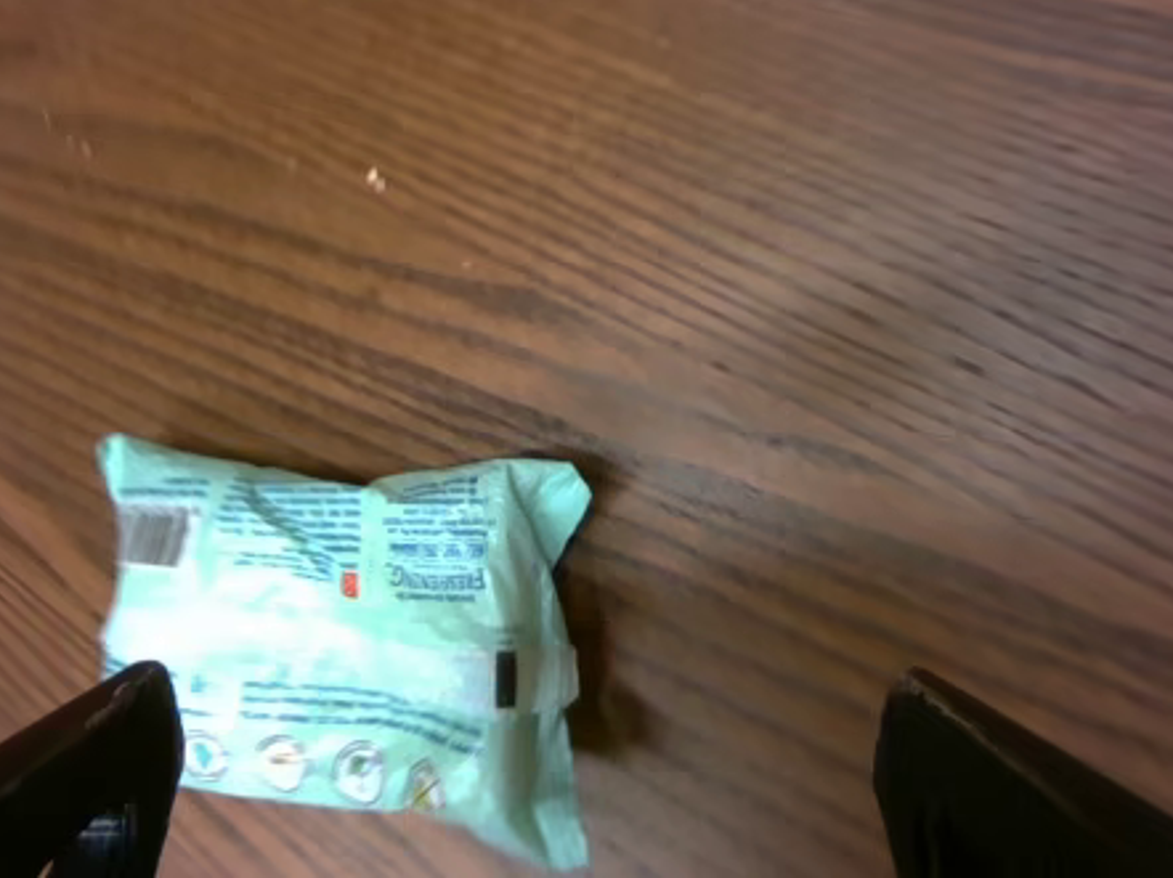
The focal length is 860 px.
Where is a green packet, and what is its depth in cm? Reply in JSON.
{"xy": [338, 608], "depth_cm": 17.6}
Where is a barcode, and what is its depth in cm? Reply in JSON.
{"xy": [149, 523], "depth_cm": 19.0}
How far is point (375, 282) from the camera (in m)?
0.212
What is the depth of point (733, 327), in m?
0.182
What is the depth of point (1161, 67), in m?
0.158
